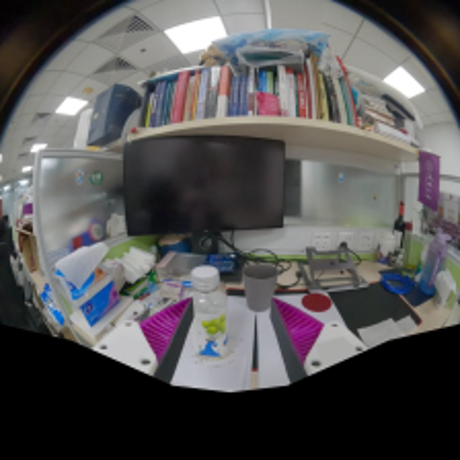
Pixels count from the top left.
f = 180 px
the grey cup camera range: 0.36 m
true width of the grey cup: 0.06 m
